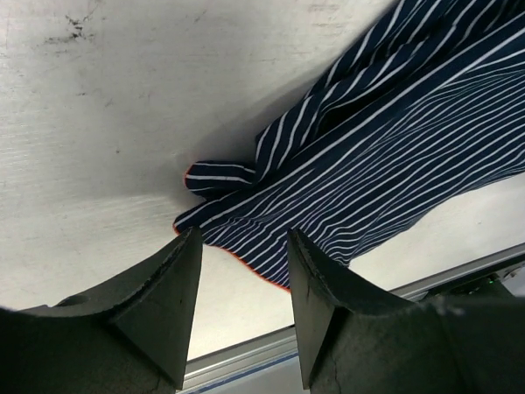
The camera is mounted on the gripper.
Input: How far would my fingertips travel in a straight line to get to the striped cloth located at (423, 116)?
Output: about 10.9 centimeters
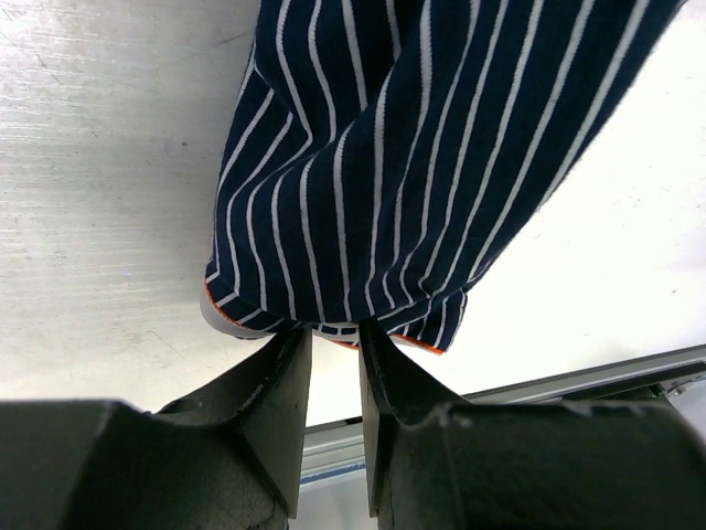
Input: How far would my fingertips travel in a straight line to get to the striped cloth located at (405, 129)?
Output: about 8.2 centimeters
